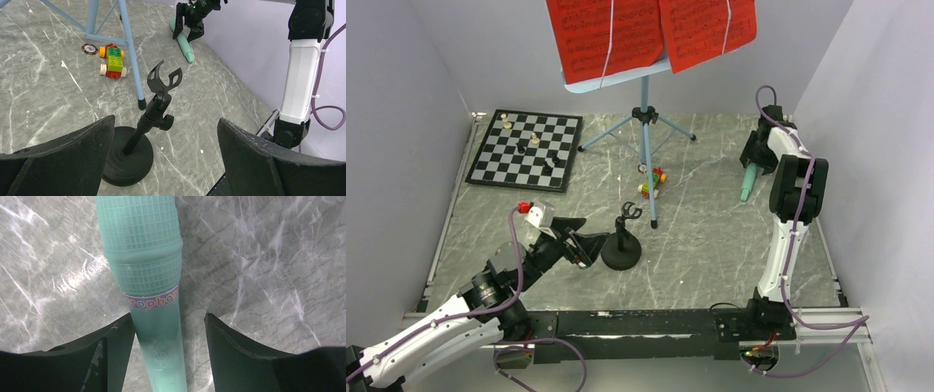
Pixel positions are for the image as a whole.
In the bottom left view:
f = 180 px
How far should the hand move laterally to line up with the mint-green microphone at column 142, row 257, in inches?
left 0.4 inches
